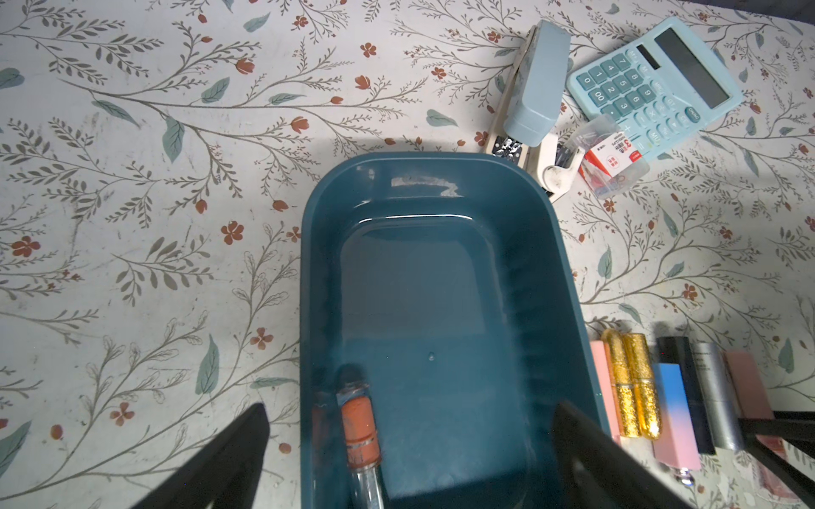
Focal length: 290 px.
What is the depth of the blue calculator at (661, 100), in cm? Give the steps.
True size ~ 11.8 cm
Edge pixels: (625, 45), (686, 138)
Size in the image = sqrt((686 - 625)**2 + (138 - 45)**2) = 111 px
Distance = focal length * true size / size in the image = 290 * 11.8 / 111 = 30.8 cm
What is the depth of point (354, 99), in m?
0.269
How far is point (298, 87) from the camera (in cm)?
26.2
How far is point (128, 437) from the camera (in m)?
0.175
